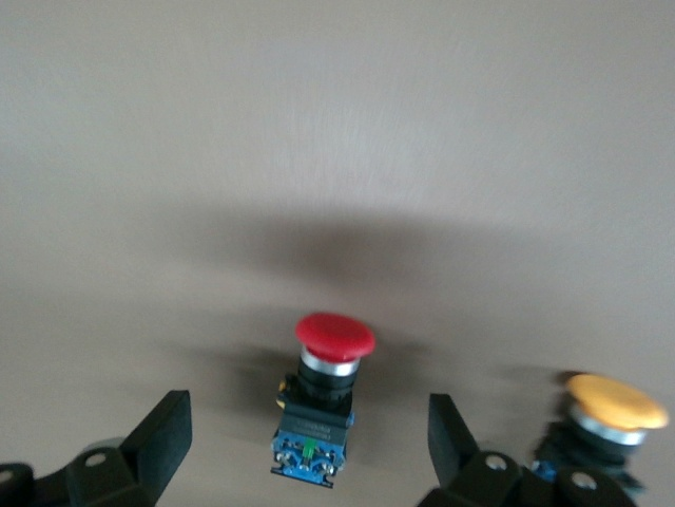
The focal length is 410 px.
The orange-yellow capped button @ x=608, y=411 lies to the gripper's right.
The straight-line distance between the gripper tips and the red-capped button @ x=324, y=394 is 1.2 inches.
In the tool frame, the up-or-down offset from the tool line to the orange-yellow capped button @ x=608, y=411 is 0.6 inches down.
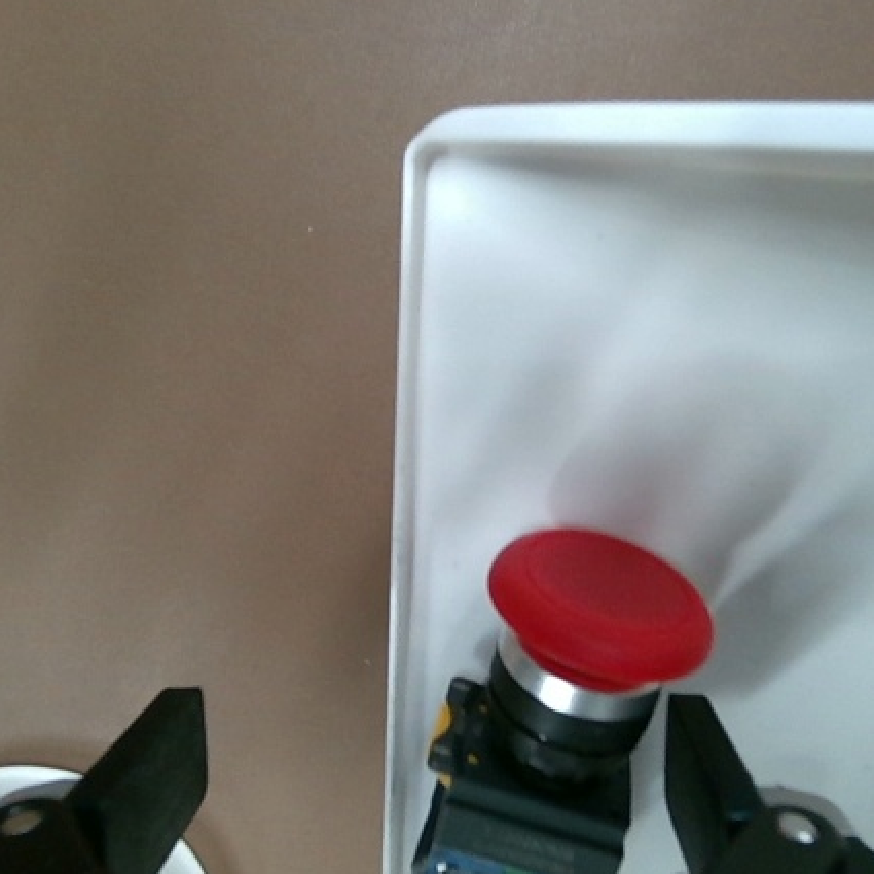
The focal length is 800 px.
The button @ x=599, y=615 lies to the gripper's right.
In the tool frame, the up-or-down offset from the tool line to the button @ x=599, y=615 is 1.2 inches up.
